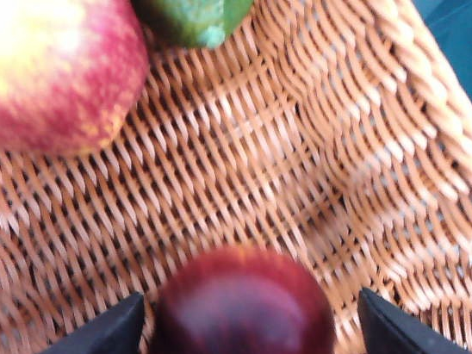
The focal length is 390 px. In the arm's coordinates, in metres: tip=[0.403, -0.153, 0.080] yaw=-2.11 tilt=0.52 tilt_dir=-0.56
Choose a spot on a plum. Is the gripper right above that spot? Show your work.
Plum: pixel (239, 332)
Where the gripper would land: (255, 301)
Offset right in the image ≈ -0.005 m
Offset up in the image ≈ -0.007 m
Image right, in the arm's axes = (cos(yaw), sin(yaw)) = (cos(-2.11), sin(-2.11)) = (-0.513, -0.858)
Image up, in the arm's axes = (-sin(yaw), cos(yaw)) = (0.858, -0.513)
Move = offset right × image right + offset up × image up = -0.005 × (-0.513, -0.858) + (-0.007) × (0.858, -0.513) = (-0.003, 0.008) m
Target = tip + move = (0.403, -0.153) + (-0.003, 0.008) = (0.400, -0.145) m
Distance to move = √((-0.003)² + 0.008²) = 0.009 m
Lined up (within 0.02 m)? 0.009 < 0.02, so yes
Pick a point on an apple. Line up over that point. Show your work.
Apple: pixel (52, 73)
Where the gripper would land: (255, 301)
Offset right in the image ≈ -0.056 m
Offset up in the image ≈ 0.063 m
Image right, in the arm's axes = (cos(yaw), sin(yaw)) = (cos(-2.11), sin(-2.11)) = (-0.513, -0.858)
Image up, in the arm's axes = (-sin(yaw), cos(yaw)) = (0.858, -0.513)
Move = offset right × image right + offset up × image up = -0.056 × (-0.513, -0.858) + 0.063 × (0.858, -0.513) = (0.083, 0.016) m
Target = tip + move = (0.403, -0.153) + (0.083, 0.016) = (0.486, -0.137) m
Distance to move = √(0.083² + 0.016²) = 0.085 m
Lined up to begin with (within 0.02 m)? 0.085 ≥ 0.02, so no
